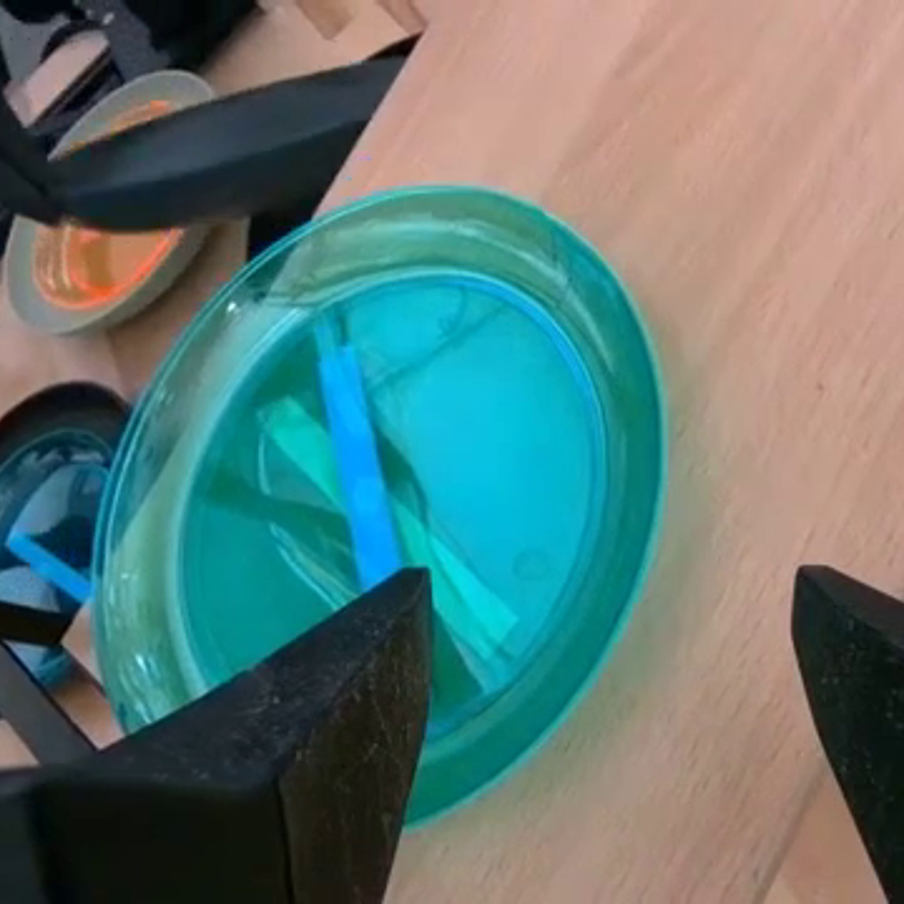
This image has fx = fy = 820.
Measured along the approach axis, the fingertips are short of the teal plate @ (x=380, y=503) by 88 mm.
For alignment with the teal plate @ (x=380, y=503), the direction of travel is left.
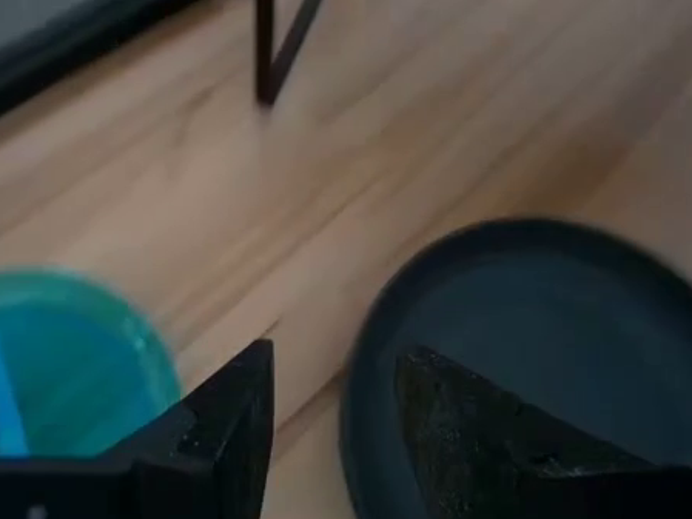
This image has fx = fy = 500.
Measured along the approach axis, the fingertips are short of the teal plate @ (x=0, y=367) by 103 mm.
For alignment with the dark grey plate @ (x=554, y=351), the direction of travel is right.
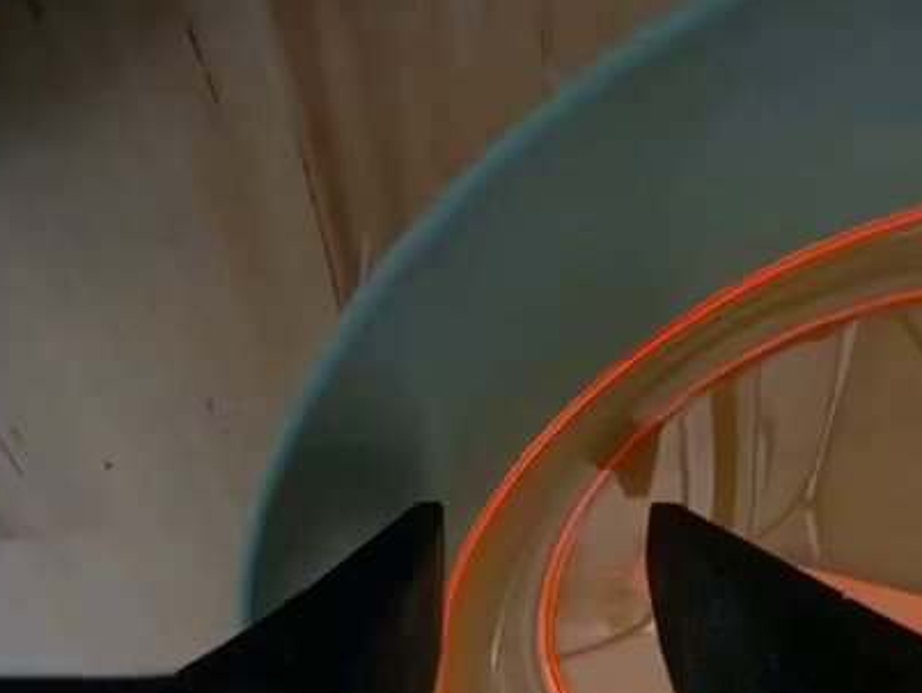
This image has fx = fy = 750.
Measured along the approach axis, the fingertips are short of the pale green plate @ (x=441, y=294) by 11 mm.
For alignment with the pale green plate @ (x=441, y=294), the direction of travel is left.
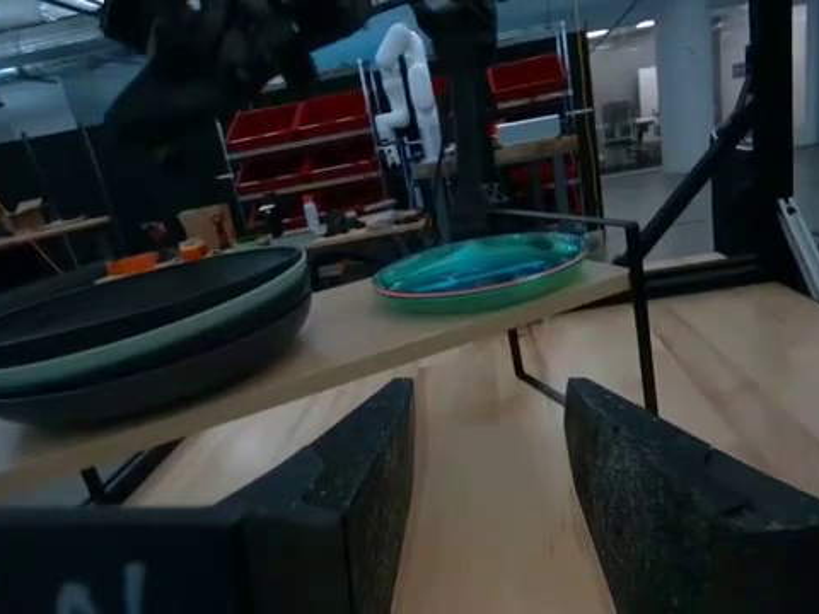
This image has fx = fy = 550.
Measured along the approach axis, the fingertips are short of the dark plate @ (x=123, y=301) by 255 mm.
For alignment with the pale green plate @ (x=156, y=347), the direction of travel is left.
